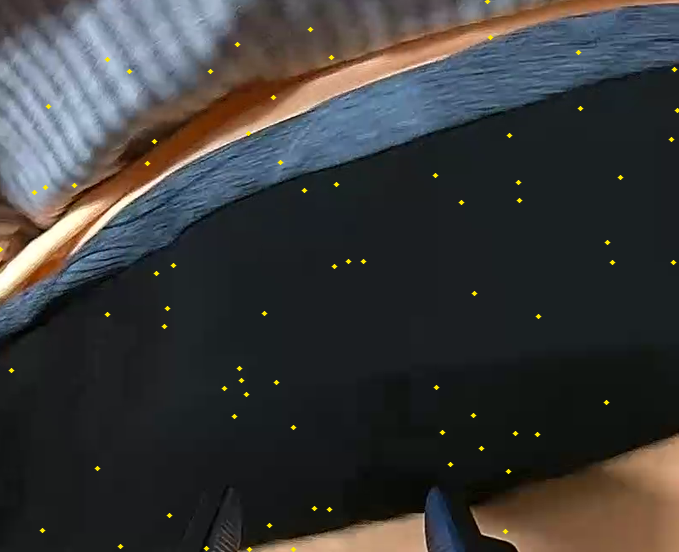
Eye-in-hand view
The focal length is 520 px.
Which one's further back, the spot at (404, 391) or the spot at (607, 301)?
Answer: the spot at (404, 391)
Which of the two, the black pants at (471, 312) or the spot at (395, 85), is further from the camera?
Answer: the spot at (395, 85)
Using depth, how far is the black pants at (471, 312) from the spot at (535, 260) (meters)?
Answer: 0.027 m
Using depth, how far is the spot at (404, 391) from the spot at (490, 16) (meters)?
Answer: 0.150 m
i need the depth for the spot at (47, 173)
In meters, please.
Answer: 0.255 m
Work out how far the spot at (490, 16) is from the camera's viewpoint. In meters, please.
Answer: 0.187 m
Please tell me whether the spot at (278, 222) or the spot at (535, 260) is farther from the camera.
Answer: the spot at (278, 222)
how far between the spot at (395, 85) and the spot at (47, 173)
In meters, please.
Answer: 0.193 m
